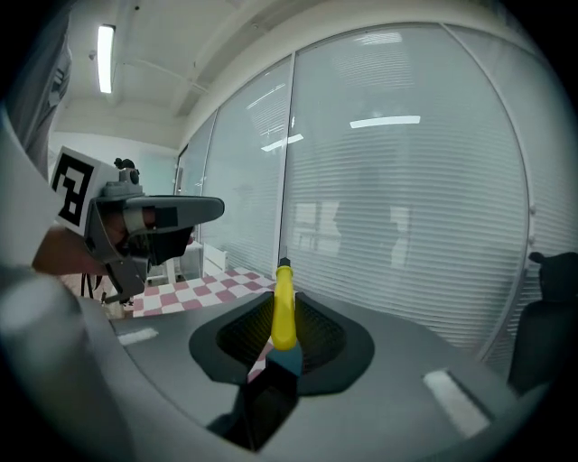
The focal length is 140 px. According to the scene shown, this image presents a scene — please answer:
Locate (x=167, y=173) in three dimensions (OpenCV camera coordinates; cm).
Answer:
(-246.3, -111.0, 210.3)

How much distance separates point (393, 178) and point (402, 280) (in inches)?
13.59

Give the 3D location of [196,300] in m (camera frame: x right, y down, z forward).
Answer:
(-0.326, 0.251, 0.393)

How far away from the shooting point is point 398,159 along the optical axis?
361 mm

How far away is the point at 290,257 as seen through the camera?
633mm

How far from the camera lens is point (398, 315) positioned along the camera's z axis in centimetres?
36.0

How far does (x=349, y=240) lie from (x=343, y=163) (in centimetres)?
29.5

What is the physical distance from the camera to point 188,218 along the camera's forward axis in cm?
11.3

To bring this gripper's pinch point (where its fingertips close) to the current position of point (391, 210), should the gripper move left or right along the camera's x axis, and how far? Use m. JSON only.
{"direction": "right", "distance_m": 0.345}

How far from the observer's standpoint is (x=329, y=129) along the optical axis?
500mm

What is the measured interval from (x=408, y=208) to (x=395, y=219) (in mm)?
57

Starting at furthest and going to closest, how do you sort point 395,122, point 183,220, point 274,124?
1. point 274,124
2. point 395,122
3. point 183,220

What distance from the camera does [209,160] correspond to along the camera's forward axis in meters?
1.15

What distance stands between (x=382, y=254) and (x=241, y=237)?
2.468 feet

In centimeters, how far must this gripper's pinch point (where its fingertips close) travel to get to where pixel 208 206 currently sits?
11.1

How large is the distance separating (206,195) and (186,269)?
3.651 feet

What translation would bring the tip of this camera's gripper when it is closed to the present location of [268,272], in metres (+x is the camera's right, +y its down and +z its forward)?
(-0.103, 0.178, 0.593)

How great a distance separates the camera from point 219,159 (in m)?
1.02

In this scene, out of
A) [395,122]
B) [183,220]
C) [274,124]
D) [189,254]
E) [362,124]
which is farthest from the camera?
[189,254]

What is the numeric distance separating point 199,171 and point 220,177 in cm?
58.7

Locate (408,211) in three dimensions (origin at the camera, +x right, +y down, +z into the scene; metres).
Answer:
(0.384, -0.055, 0.357)

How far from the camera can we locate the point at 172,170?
2182 millimetres

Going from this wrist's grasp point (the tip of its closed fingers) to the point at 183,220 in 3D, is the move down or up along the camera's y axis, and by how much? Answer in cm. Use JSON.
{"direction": "up", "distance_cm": 6.0}

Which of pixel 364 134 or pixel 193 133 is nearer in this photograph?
pixel 364 134

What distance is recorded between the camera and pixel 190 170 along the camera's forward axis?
59.58 inches

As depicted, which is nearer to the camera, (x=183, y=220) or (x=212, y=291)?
(x=183, y=220)

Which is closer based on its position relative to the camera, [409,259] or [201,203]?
[201,203]
